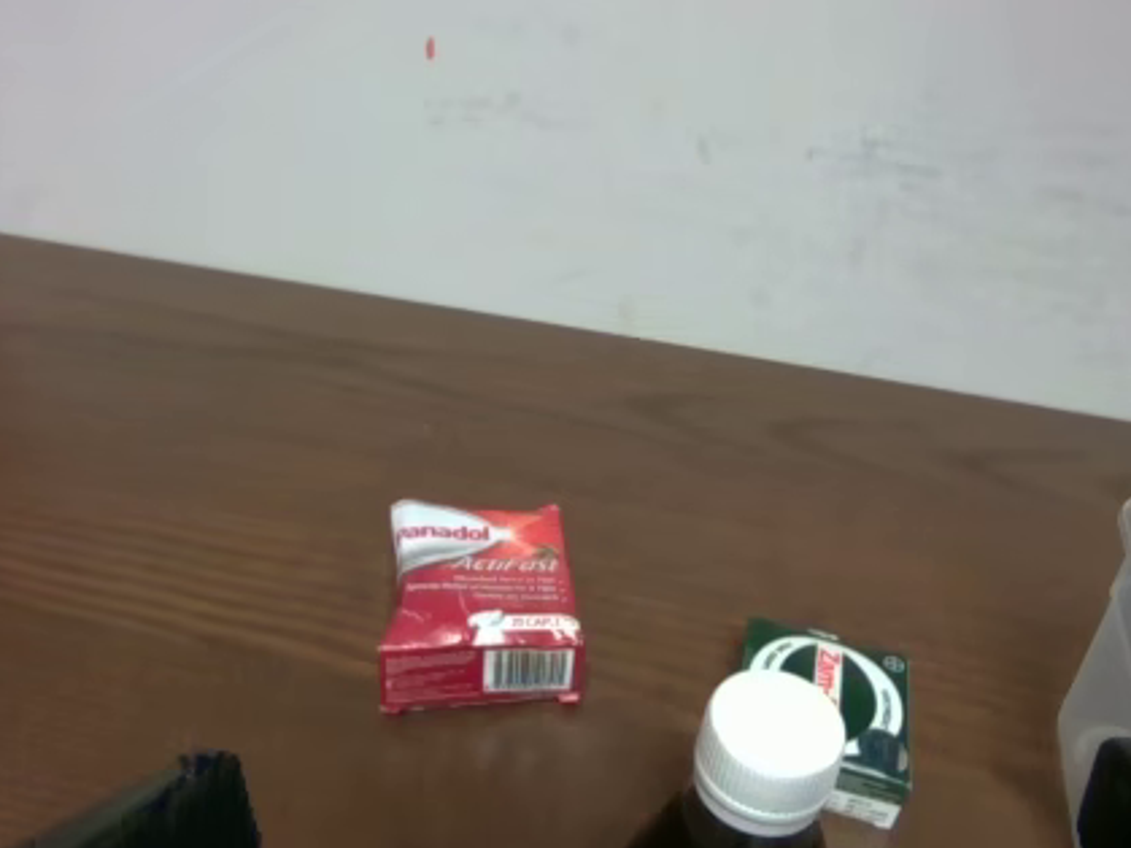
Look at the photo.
**From where this photo was taken, how far away is the green Zam-Buk box? (Unit: cm) No need to be exact. Say it as you would aloud.**
thirty-two centimetres

**What width must the gripper clear to close on the white cap? (Unit: cm) No need to be exact. Say it as you would aloud.**
three centimetres

